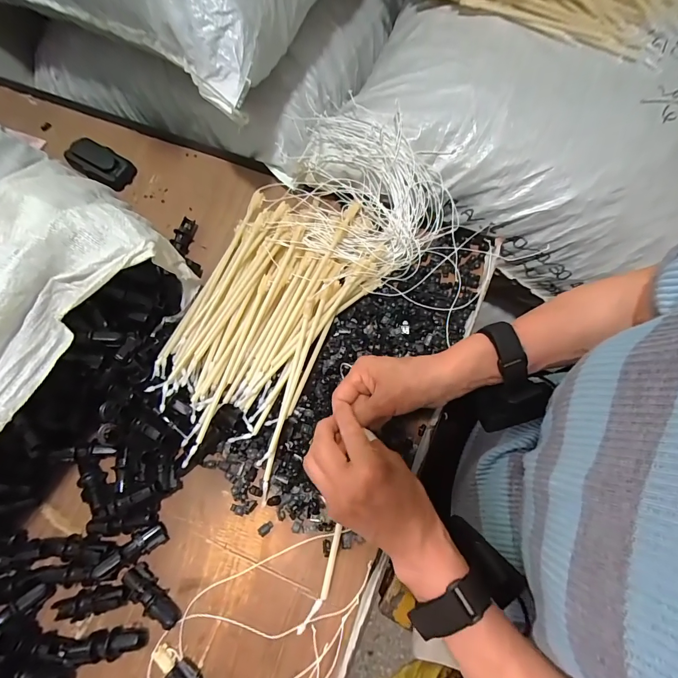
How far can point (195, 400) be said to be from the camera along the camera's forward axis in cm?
39.8

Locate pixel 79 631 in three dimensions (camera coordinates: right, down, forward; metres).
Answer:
(-0.250, 0.282, 0.360)

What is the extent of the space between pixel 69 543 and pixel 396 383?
36.9 centimetres

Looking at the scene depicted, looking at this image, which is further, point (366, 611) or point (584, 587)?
point (366, 611)

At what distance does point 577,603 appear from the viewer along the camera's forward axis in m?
0.201

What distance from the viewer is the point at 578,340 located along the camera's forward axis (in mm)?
333

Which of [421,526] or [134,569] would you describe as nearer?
[421,526]

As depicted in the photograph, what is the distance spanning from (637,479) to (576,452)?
0.154 ft

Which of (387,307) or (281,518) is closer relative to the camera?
(281,518)

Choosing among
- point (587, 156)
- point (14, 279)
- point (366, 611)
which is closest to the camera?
point (14, 279)

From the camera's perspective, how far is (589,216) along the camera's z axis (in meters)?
0.490

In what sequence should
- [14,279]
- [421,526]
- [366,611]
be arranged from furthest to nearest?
[366,611], [14,279], [421,526]

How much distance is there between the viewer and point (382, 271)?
46.4 cm

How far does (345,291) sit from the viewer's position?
17.59 inches

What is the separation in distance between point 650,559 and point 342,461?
189 millimetres

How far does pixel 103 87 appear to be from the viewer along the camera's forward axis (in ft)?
1.956

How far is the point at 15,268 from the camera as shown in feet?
1.050

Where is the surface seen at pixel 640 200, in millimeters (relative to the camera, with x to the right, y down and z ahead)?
(399, -183, 494)

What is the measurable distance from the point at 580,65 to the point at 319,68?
1.203 feet

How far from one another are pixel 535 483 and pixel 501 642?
0.108 metres

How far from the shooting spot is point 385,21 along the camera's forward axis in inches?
26.00

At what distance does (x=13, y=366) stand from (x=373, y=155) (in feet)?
1.420

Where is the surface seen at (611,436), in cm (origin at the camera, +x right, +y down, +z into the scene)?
(16.0, 5.7, 22.0)
